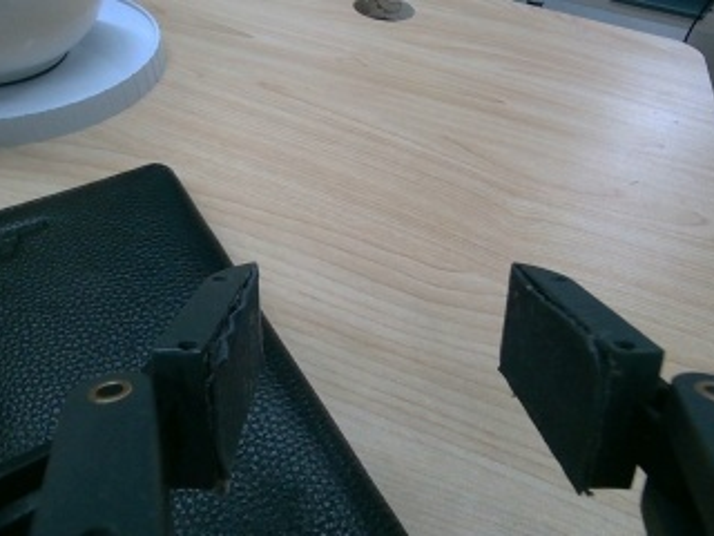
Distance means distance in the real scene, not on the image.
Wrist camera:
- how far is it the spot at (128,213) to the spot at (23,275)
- 4.2 centimetres.
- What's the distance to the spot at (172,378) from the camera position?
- 6.9 centimetres.
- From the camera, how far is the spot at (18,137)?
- 22.9 centimetres.
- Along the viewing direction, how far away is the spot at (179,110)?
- 26.4 centimetres.
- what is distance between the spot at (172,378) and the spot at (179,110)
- 23.2 centimetres.
